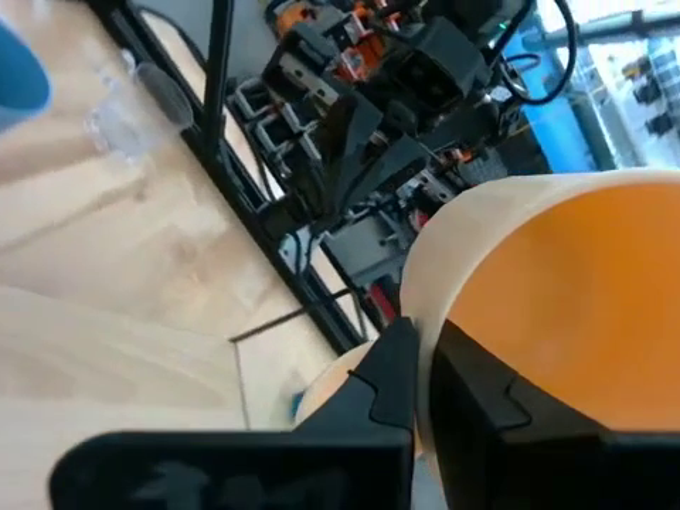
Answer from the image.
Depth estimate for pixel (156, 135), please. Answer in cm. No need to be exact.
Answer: 50 centimetres.
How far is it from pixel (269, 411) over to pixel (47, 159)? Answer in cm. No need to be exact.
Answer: 34 centimetres.
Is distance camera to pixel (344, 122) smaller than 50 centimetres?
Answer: Yes.
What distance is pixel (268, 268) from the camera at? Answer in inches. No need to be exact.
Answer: 26 inches.
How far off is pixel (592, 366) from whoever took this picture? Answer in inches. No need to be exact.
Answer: 6 inches.
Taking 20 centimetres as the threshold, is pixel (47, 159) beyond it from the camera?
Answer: Yes.
